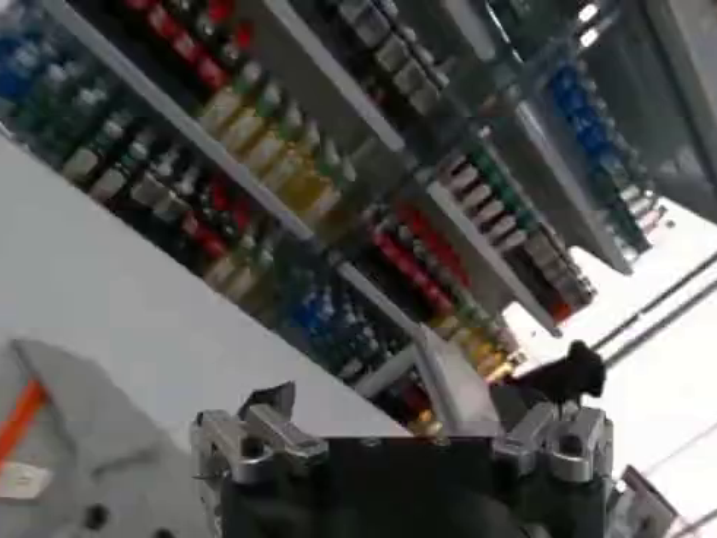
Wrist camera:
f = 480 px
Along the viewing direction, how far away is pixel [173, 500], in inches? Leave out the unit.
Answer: 13.5
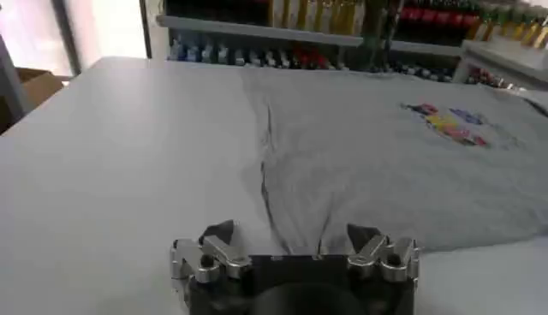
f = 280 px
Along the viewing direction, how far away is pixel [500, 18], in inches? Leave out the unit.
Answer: 51.9
